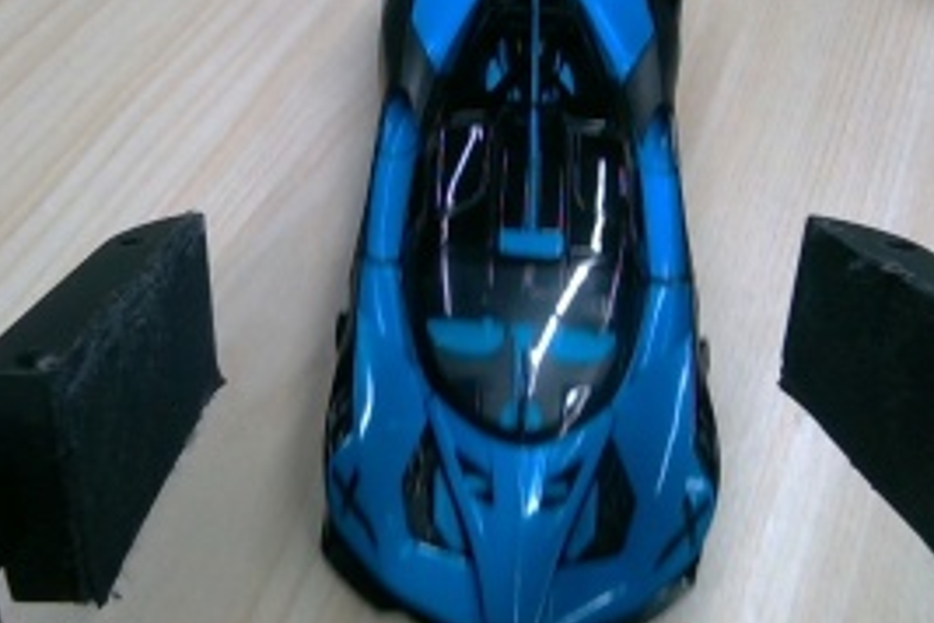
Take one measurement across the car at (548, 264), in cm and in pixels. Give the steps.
True size ≈ 6.4 cm
Endpoints: (355, 264), (690, 264)
Apparent size = 690 - 355 = 335 px
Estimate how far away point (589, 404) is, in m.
0.131
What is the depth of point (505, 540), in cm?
12.4
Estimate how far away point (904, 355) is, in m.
0.072
